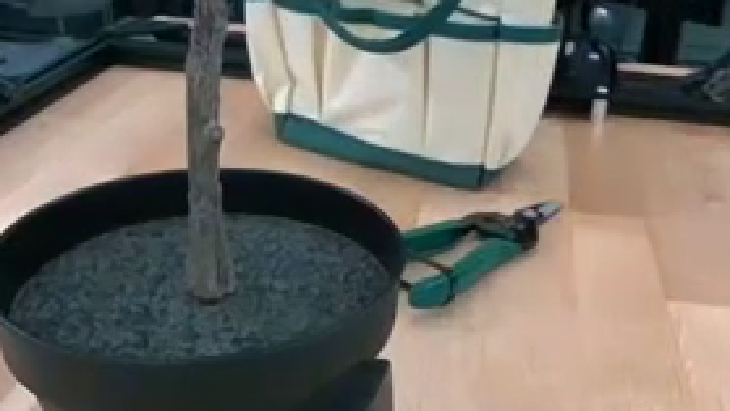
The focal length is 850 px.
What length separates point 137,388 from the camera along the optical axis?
0.222 meters

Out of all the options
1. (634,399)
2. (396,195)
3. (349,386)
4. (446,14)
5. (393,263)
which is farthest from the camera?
(396,195)

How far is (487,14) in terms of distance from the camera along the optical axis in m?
0.505

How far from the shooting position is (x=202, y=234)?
0.267m

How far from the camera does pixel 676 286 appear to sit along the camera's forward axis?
45.4 centimetres

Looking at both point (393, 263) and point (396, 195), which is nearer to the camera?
point (393, 263)

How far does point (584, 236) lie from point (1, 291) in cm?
34.2

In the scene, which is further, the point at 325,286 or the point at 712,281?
the point at 712,281

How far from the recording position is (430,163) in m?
0.569

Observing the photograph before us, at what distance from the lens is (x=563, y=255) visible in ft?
1.588

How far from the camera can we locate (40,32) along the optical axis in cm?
307.2

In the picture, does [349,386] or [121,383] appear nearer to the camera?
[349,386]

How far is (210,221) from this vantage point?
265 millimetres

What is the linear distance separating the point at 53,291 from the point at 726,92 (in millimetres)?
611

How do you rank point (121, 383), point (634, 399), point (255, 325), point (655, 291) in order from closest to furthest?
point (121, 383), point (255, 325), point (634, 399), point (655, 291)

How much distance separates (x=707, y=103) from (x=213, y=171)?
569 mm

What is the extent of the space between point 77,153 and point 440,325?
0.306 meters

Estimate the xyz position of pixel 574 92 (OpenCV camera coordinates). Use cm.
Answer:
(17.8, -9.5, 70.4)

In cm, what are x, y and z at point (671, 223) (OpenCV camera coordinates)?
(19.8, 1.2, 52.7)

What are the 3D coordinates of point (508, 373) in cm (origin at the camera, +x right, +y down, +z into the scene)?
(6.7, 7.7, 38.2)

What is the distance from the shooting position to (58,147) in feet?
1.992

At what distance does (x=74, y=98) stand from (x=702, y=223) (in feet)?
1.579

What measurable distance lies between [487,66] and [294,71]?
13.7 centimetres
